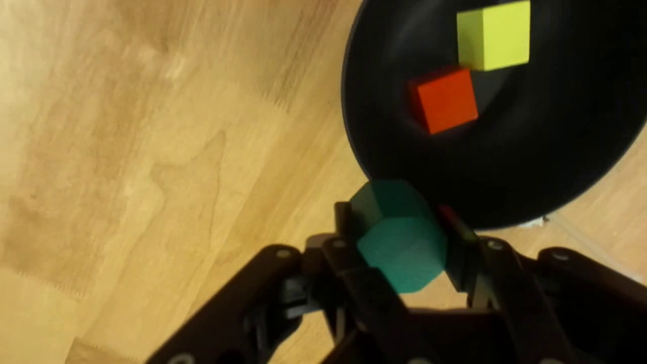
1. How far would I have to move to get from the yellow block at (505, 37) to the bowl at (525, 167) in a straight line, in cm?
I'd say 8.4 centimetres.
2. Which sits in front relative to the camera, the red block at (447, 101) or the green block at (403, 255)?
The green block is closer to the camera.
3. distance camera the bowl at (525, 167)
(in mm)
Looks like 245 millimetres.
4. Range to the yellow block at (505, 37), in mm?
Close to 218 millimetres.
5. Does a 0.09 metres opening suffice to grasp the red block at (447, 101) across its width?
Yep
